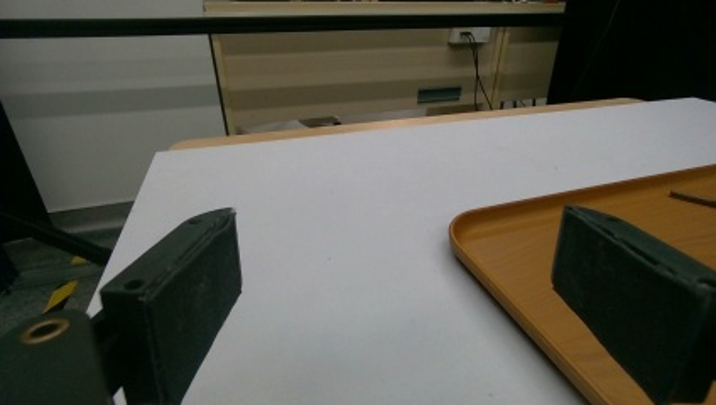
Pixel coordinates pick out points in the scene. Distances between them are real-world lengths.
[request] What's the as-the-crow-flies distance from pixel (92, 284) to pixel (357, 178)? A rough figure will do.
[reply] Pixel (92, 284) and pixel (357, 178) sit about 1126mm from each other.
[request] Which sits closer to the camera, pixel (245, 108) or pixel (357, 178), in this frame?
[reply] Of pixel (357, 178) and pixel (245, 108), the one nearer the lens is pixel (357, 178).
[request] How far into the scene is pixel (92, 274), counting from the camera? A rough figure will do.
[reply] The depth of pixel (92, 274) is 1123mm.
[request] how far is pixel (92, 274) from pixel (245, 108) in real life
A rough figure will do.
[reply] The distance separating pixel (245, 108) and pixel (92, 274) is roughly 738mm.
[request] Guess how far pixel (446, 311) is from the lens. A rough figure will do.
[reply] The z-distance from the camera to pixel (446, 311) is 190mm.
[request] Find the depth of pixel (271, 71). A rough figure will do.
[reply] From the viewpoint of this photo, pixel (271, 71) is 1317mm away.
